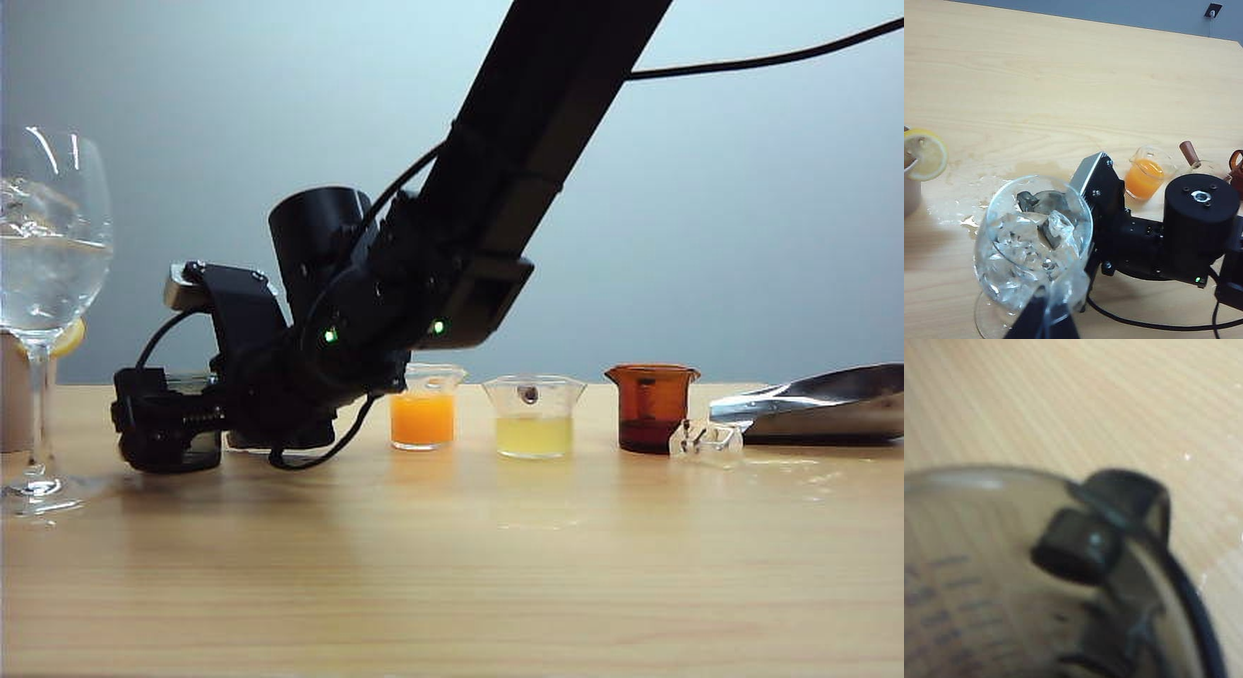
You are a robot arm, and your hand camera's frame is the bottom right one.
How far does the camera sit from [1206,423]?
0.150m

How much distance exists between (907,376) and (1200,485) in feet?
0.322

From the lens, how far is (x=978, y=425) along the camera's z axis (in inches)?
6.47

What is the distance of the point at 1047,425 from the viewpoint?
0.524ft

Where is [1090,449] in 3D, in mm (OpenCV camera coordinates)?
(4, -15, 152)

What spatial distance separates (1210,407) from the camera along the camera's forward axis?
0.153 meters

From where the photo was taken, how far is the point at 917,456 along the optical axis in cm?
16.1

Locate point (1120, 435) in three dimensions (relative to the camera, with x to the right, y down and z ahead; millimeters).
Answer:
(12, -19, 153)

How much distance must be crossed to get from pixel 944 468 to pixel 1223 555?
7.2cm

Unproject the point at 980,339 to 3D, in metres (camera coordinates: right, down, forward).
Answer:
(-0.030, -0.054, 0.188)

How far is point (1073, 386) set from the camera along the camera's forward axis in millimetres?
167

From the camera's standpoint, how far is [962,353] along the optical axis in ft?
0.607

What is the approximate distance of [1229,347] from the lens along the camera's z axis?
0.546 feet

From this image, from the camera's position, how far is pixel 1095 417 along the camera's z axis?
15.8cm

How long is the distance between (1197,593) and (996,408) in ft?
0.264
